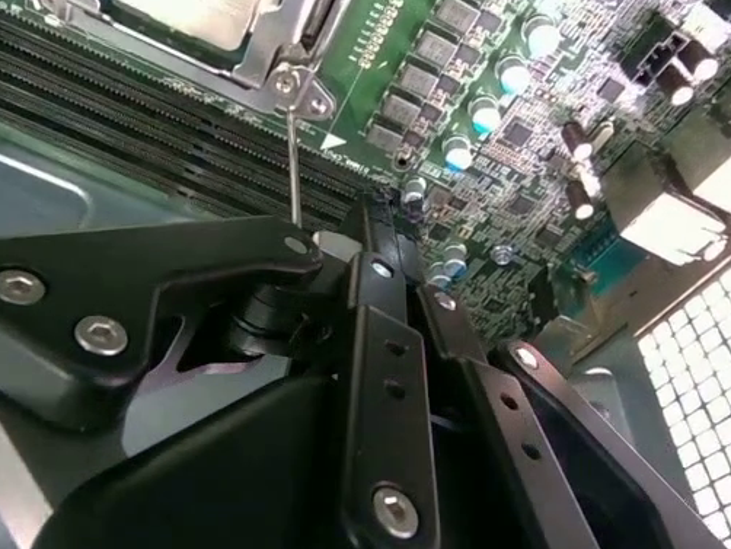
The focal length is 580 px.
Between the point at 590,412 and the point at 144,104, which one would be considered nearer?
the point at 590,412

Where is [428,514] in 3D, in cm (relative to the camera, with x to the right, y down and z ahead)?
(0.7, 2.7, 6.5)

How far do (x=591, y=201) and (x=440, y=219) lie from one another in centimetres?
4.9

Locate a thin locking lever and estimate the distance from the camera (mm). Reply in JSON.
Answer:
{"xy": [293, 155], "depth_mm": 184}

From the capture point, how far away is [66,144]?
18.9 centimetres

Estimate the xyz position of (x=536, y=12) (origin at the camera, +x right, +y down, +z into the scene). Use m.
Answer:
(0.046, -0.070, 0.156)

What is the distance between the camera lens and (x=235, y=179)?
0.641ft

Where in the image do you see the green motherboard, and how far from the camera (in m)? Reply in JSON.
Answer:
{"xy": [495, 8], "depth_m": 0.155}

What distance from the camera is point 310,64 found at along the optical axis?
16.4cm

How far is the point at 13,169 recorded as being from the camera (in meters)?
0.19

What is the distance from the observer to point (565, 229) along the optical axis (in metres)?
0.20

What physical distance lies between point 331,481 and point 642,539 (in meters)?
0.05

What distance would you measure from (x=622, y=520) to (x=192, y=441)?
0.07m

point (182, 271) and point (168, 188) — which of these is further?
point (168, 188)

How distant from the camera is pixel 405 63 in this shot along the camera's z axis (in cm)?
16.4

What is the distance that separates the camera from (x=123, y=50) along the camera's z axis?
16.7cm

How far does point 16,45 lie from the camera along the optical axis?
166 mm

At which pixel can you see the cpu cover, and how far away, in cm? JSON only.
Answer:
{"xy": [307, 0], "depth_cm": 15.1}

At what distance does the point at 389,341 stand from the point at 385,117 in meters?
0.10

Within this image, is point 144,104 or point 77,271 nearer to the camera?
point 77,271
